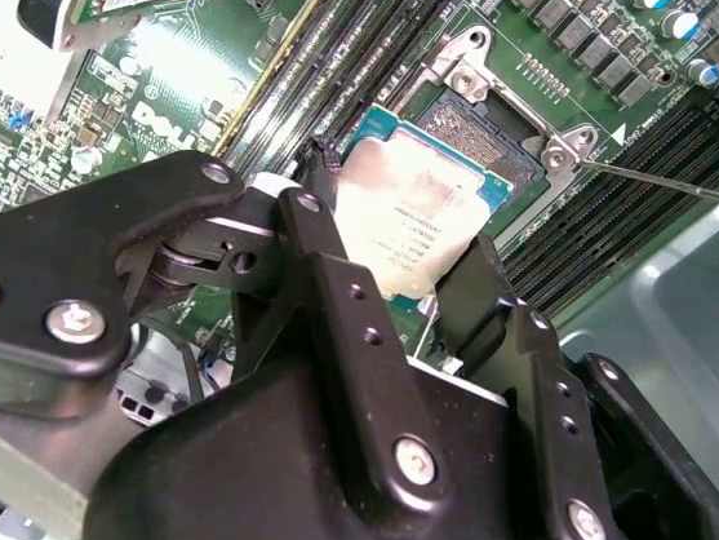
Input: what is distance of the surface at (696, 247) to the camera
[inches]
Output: 8.3 inches or so.
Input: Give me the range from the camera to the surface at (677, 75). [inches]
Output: The surface at (677, 75) sits about 7.1 inches away.
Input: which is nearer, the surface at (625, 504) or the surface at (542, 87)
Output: Should be the surface at (625, 504).
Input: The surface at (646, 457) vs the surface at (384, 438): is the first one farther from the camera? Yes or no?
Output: Yes
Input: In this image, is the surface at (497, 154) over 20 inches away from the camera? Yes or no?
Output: No
